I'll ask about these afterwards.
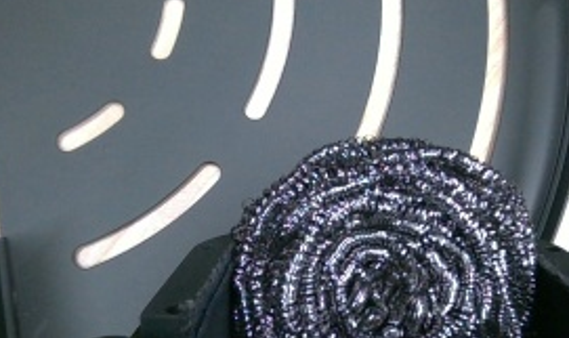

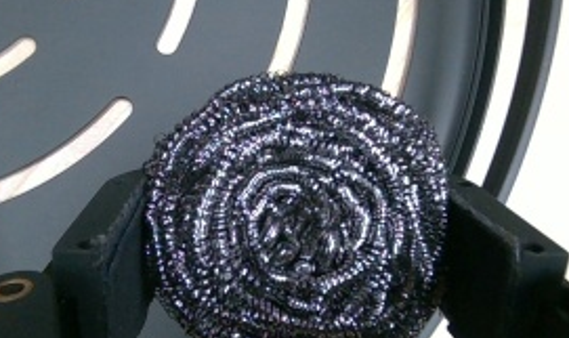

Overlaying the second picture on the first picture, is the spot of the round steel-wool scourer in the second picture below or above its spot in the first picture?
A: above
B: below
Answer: A
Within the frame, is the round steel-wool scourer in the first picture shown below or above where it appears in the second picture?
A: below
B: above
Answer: A
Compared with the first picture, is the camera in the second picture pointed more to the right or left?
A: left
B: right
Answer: B
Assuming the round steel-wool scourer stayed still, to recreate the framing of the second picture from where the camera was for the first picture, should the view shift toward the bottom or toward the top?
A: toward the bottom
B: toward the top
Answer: A
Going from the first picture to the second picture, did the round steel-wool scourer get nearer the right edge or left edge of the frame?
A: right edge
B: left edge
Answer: B
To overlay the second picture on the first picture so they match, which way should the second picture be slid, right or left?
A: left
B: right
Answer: B
